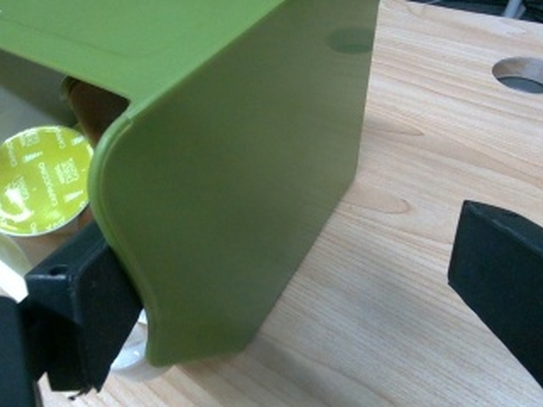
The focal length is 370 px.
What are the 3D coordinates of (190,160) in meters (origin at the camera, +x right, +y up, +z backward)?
(-0.017, 0.009, -0.078)

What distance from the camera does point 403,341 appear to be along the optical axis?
0.159m

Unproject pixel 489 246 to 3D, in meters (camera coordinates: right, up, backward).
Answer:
(0.046, -0.009, -0.079)

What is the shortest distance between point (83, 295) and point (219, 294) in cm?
6.0

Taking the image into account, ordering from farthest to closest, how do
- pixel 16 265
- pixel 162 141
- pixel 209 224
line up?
pixel 16 265
pixel 209 224
pixel 162 141

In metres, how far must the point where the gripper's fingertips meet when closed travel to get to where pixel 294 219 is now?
0.039

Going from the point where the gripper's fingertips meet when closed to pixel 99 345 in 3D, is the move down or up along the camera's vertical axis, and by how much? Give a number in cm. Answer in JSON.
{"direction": "down", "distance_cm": 1.9}

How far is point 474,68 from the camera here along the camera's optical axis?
0.282 metres

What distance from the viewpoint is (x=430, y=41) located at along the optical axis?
314mm

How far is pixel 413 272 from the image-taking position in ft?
0.588

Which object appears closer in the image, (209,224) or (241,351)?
(209,224)

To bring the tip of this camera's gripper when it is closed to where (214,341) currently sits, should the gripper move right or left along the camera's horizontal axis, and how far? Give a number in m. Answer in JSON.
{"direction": "left", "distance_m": 0.027}

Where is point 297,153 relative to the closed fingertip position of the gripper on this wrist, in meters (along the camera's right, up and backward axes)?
(0.002, 0.024, -0.015)

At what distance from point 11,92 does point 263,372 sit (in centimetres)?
16.6

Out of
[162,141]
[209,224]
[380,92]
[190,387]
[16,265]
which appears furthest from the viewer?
[380,92]

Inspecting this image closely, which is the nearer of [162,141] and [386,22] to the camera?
[162,141]

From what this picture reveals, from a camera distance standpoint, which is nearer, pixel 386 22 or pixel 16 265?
pixel 16 265

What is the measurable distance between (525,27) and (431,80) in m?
0.117

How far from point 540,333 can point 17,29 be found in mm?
125

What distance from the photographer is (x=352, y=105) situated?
0.161 metres

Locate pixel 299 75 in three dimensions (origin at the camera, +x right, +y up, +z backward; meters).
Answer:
(0.008, 0.037, -0.108)

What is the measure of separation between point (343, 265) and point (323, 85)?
94 millimetres

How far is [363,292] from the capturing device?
0.573ft

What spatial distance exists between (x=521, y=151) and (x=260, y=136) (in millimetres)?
198

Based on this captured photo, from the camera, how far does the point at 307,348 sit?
16.0cm

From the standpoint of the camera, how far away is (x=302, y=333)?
0.540 ft

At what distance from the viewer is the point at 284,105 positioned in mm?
106
